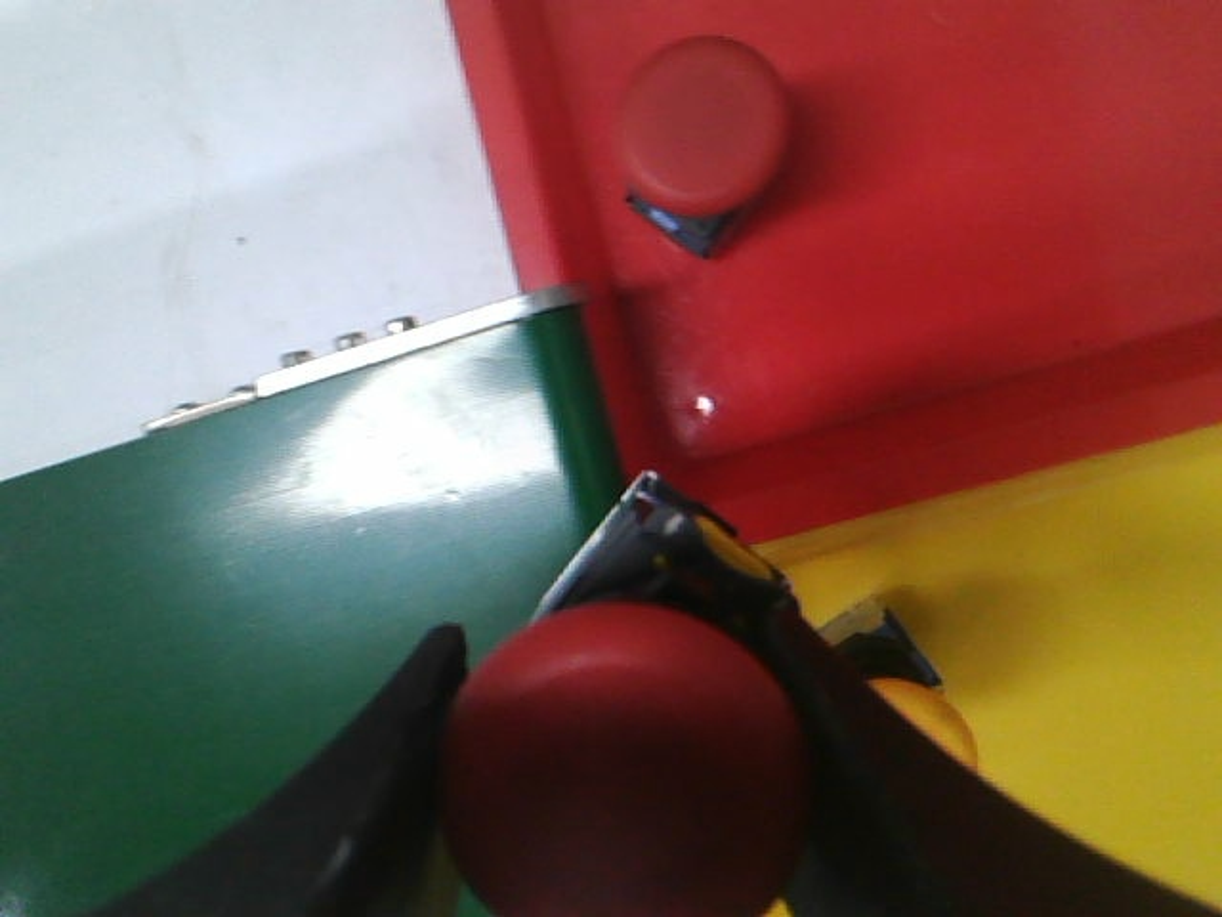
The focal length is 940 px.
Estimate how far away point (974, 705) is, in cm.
27.9
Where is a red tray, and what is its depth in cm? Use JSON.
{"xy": [965, 295], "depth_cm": 27.1}
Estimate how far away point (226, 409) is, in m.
0.230
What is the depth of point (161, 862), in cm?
24.0
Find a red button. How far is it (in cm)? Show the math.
Pixel: (707, 109)
Edge pixels: (621, 126), (787, 126)
Size in the image = 787 - 621 = 166 px
Real size ≈ 3.6 cm
Depth = focal length × real size / size in the image = 940 × 3.6 / 166 = 20.4 cm
